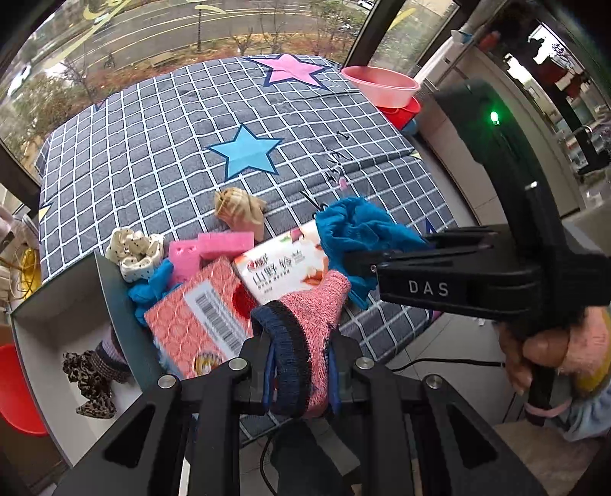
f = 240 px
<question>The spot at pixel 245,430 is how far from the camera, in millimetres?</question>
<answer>About 241 millimetres.</answer>
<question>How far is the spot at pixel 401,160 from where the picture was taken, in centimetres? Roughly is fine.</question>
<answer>44 centimetres.</answer>
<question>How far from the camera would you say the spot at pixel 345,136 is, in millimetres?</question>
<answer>Around 427 millimetres.</answer>
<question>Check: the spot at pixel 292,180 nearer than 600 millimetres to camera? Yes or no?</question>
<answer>Yes.</answer>
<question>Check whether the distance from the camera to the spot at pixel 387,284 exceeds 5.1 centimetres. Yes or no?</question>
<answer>Yes.</answer>
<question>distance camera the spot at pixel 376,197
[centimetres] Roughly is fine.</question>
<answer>Close to 40 centimetres.</answer>
